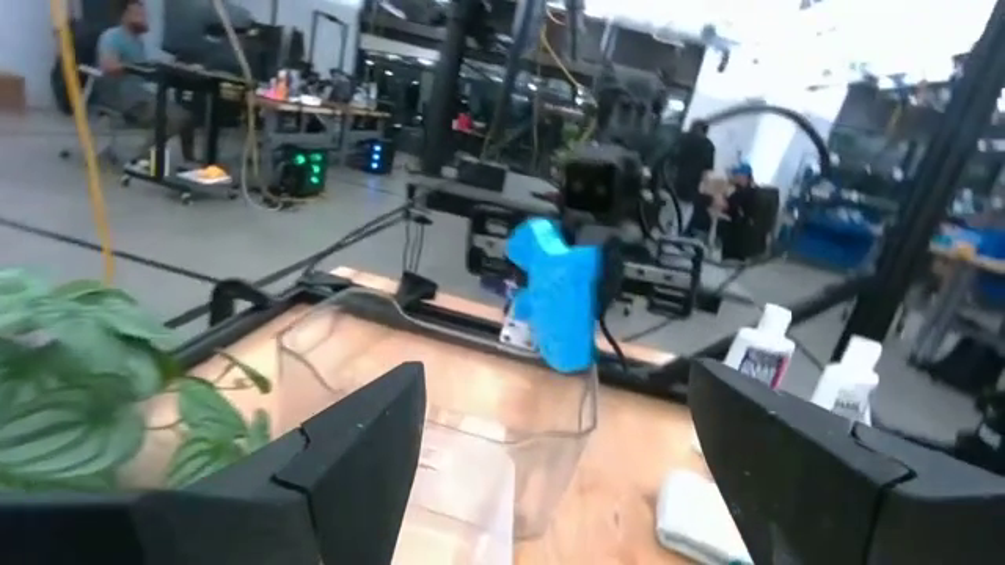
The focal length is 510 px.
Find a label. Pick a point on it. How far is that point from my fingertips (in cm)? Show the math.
Where the fingertips would meet: at (553, 377), depth ~ 11.0 cm
Label: at (762, 363), depth ~ 53.8 cm
Forward = object depth - fingertip depth = 53.8 - 11.0 = 42.8 cm
Right of the fingertips ~ 26.2 cm
Down from the fingertips ~ 6.0 cm
Straight-line distance = sqrt(forward**2 + right**2 + down**2) = sqrt(42.8**2 + 26.2**2 + 6.0**2) = 50.5 cm
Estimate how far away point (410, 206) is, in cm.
115.8
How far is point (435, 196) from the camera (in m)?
1.108
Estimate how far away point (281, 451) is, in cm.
6.7
